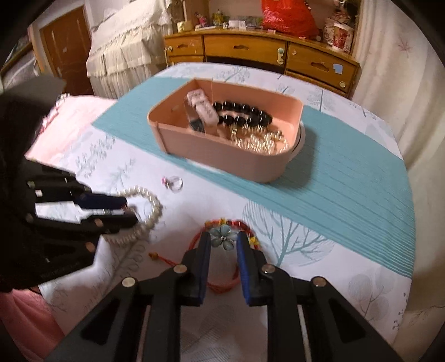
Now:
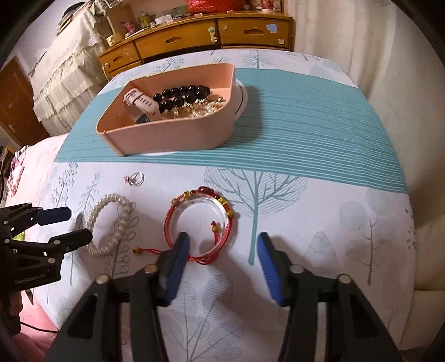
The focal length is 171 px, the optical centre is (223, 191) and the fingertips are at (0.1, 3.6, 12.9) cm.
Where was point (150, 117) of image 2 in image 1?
[206, 127]
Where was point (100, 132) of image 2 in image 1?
[151, 121]
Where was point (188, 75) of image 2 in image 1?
[254, 96]
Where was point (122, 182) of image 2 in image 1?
[157, 180]
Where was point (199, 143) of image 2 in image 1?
[249, 173]
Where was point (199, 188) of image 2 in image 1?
[237, 221]
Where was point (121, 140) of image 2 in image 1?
[171, 139]
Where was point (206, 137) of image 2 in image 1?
[258, 171]
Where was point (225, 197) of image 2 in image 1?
[257, 237]
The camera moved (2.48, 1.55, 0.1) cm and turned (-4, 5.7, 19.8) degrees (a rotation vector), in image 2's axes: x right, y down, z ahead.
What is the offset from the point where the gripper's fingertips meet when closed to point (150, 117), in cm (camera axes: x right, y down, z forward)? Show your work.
Match in image 1: (206, 127)
Lens distortion: too large to triangulate
Estimated depth ≈ 17.4 cm
Right of the camera ≈ -8.6 cm
Down from the camera ≈ -8.8 cm
Offset = (right, down, depth) - fingertips = (-8.6, -8.8, 17.4) - (0.1, 3.6, 12.9) = (-8.7, -12.4, 4.5) cm
Is that point where the fingertips would close? no
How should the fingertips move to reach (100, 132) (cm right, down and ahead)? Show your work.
Match in image 1: (151, 121)
Lens distortion: too large to triangulate
Estimated depth ≈ 15.6 cm
Right of the camera ≈ -14.7 cm
Down from the camera ≈ -7.1 cm
Offset = (right, down, depth) - fingertips = (-14.7, -7.1, 15.6) - (0.1, 3.6, 12.9) = (-14.8, -10.7, 2.7) cm
Is that point where the fingertips would close? no
